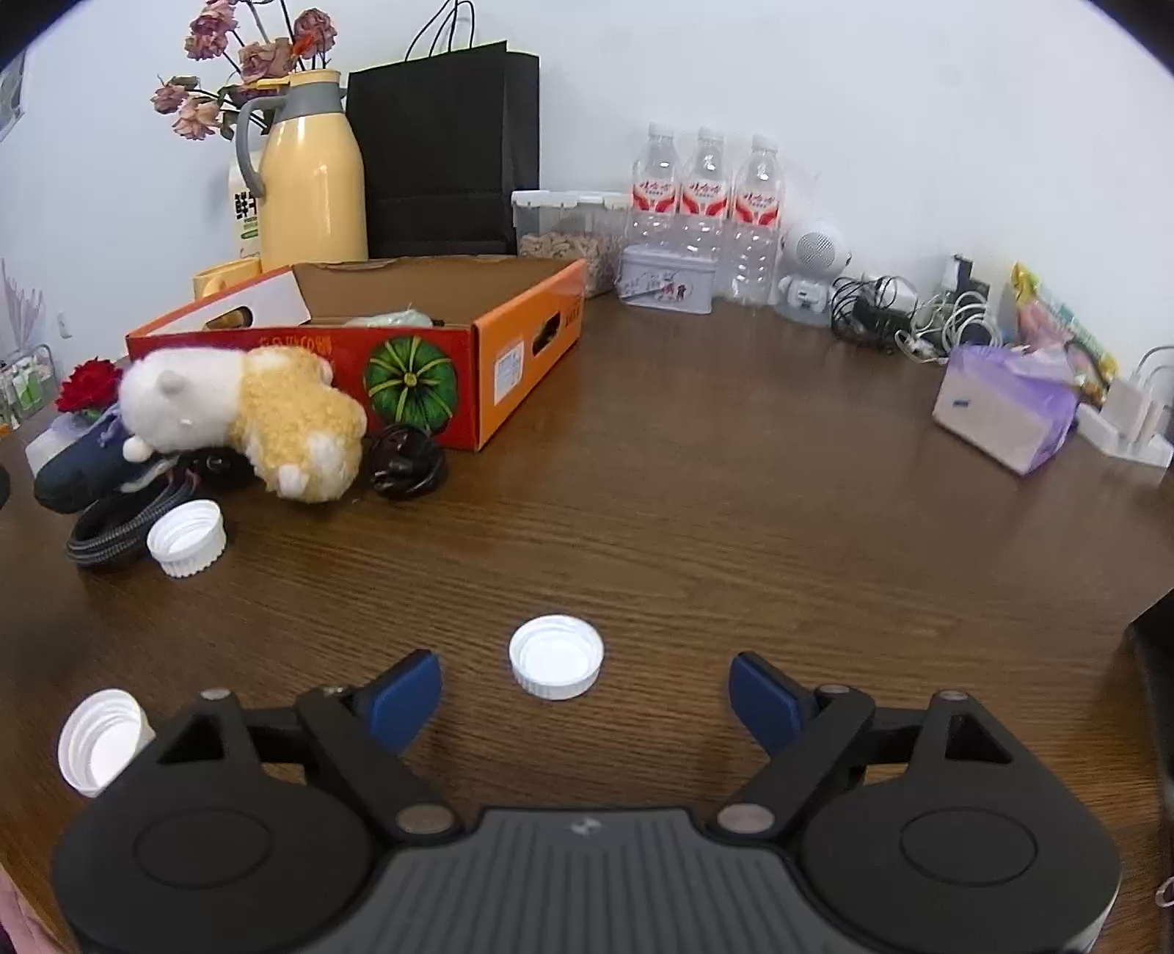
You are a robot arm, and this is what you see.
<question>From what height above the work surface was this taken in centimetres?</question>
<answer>about 14.6 centimeters</answer>
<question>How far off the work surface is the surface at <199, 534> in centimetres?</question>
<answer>about 1.6 centimeters</answer>
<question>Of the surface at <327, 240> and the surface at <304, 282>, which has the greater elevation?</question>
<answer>the surface at <327, 240></answer>
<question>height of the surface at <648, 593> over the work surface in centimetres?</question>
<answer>about 0.0 centimeters</answer>
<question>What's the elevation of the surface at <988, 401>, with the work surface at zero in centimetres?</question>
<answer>about 4.1 centimeters</answer>
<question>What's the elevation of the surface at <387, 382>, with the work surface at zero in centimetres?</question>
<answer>about 3.9 centimeters</answer>
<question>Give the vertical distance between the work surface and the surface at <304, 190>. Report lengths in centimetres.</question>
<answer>about 15.5 centimeters</answer>
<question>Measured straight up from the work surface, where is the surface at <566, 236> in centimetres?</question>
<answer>about 7.5 centimeters</answer>
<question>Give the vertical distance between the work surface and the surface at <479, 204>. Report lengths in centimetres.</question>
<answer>about 11.1 centimeters</answer>
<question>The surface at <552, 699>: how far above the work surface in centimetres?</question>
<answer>about 0.0 centimeters</answer>
